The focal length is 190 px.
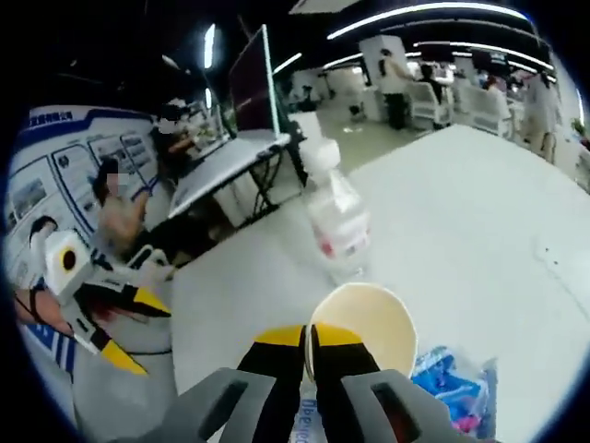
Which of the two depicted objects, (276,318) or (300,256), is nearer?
(276,318)

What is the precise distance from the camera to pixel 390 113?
248.2 cm

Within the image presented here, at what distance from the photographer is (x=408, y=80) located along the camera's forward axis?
1814 mm

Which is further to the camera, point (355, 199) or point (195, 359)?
point (195, 359)

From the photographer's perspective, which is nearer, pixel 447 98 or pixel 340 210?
pixel 340 210

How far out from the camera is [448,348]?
136mm

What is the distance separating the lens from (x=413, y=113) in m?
2.04

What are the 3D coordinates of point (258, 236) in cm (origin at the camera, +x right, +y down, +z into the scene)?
(-9.1, 1.3, 38.1)

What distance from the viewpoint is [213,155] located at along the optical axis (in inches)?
19.63

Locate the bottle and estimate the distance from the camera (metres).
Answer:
(337, 217), 0.163 metres

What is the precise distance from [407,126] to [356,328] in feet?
10.67

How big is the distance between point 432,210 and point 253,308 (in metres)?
0.33

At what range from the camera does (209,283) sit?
1.045 feet

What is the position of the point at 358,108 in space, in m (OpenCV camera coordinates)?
(1.129, -2.563, 3.421)

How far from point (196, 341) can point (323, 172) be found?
0.959 ft

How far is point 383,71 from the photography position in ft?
6.42

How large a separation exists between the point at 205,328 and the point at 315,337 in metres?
0.25

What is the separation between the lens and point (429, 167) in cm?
38.8
